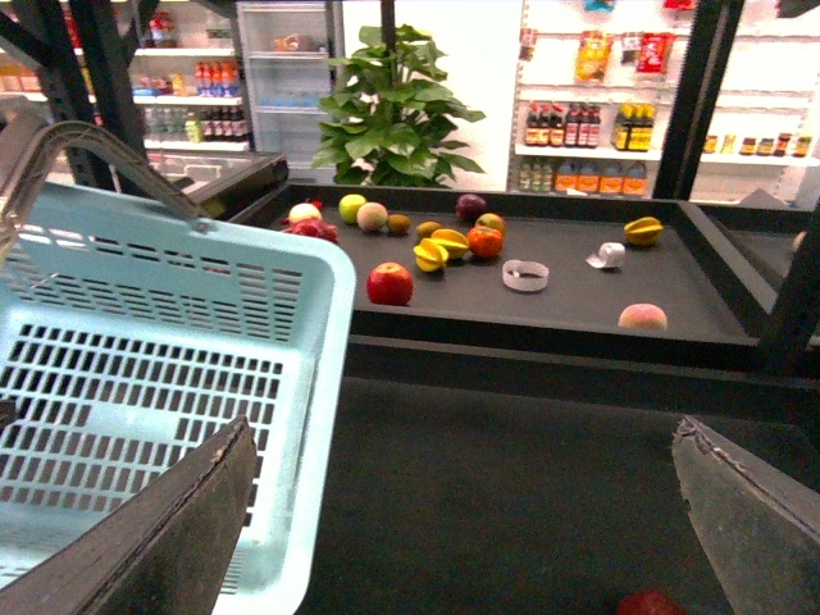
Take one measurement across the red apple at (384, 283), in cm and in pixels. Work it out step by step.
Actual span: about 9.0 cm
Edges: (367, 283), (413, 283)
Span in the image = 413 - 367 = 46 px
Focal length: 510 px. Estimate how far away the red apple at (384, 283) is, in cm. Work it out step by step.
Depth = focal length * actual span / span in the image = 510 * 9.0 / 46 = 99.8 cm
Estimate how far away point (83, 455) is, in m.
0.511
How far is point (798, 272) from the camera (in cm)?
68.9
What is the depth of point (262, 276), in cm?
47.4
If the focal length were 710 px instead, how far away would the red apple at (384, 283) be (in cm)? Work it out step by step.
Depth = focal length * actual span / span in the image = 710 * 9.0 / 46 = 138.9 cm
